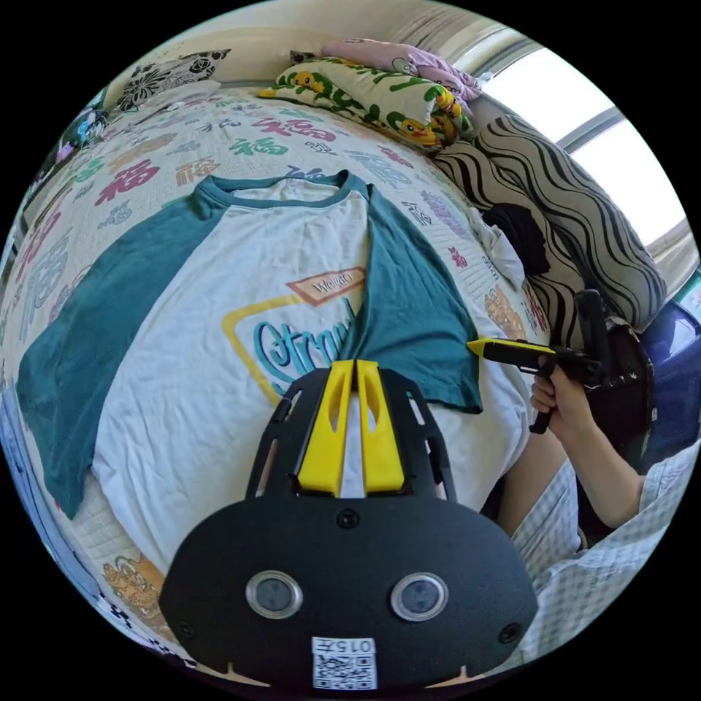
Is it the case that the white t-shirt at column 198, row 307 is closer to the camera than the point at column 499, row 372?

yes

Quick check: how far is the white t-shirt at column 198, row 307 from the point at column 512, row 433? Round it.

46 cm

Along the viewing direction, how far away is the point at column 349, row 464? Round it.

17 cm

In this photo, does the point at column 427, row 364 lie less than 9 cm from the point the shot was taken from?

no

